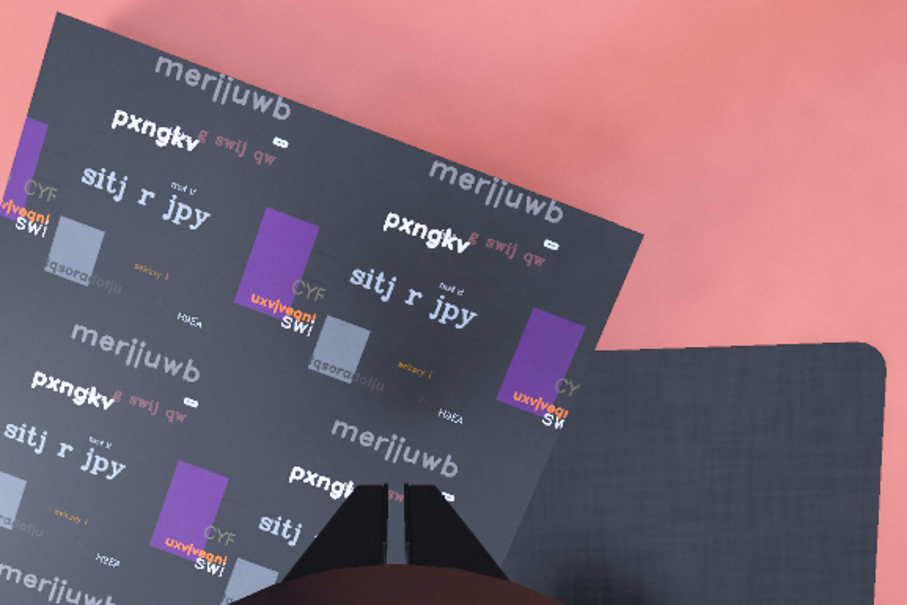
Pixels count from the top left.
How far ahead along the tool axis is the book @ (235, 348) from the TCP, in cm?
2.2cm.
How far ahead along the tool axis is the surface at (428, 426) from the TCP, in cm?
2.0cm.
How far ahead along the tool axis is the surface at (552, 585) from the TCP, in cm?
4.4cm.
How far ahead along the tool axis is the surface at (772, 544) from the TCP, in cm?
4.1cm.
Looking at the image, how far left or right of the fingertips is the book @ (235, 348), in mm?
40mm left.
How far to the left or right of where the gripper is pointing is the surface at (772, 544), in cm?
10.9cm right.
